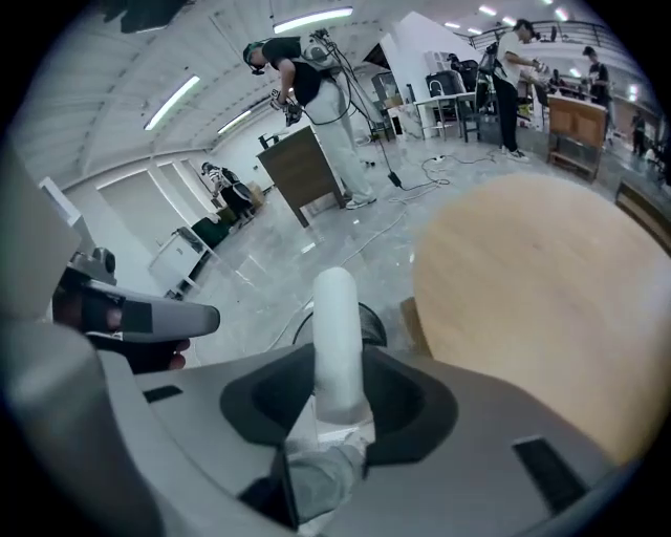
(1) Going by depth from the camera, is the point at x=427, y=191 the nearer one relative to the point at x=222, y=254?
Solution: Yes
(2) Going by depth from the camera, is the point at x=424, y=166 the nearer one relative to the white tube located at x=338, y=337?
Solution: No
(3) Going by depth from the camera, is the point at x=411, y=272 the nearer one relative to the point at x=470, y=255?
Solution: No
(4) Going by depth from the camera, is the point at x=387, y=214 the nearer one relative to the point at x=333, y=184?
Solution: Yes
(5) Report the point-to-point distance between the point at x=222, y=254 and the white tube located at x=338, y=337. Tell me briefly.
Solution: About 279.7 cm.
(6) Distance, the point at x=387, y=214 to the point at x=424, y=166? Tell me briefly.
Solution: 98.6 cm
